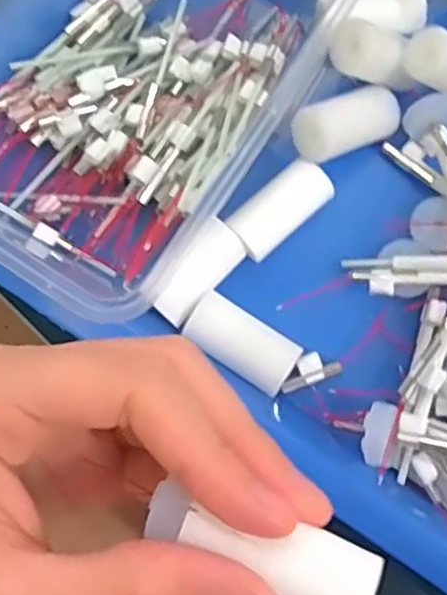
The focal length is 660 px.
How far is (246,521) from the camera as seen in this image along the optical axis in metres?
0.142

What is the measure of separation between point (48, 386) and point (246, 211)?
0.411ft

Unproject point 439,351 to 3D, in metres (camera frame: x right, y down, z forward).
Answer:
(0.074, 0.018, 0.238)

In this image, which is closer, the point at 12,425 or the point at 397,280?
the point at 12,425

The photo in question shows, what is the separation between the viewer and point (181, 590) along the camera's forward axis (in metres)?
0.138

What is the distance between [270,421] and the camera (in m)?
0.250

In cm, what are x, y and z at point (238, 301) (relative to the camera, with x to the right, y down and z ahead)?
(0.5, 0.1, 25.2)

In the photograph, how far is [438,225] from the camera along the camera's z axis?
253 mm

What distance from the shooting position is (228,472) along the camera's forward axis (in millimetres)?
142

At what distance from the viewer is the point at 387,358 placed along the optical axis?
0.253 meters

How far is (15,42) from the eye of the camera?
249mm

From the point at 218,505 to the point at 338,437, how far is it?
0.118 meters

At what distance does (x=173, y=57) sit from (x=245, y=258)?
0.085 metres

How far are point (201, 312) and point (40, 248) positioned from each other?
0.205ft

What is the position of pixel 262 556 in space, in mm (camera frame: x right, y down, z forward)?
(8, 53, 144)

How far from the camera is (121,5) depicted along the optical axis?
0.257m

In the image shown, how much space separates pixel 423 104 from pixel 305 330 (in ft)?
0.321

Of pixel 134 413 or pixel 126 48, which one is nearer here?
pixel 134 413

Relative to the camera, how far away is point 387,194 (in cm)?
26.5
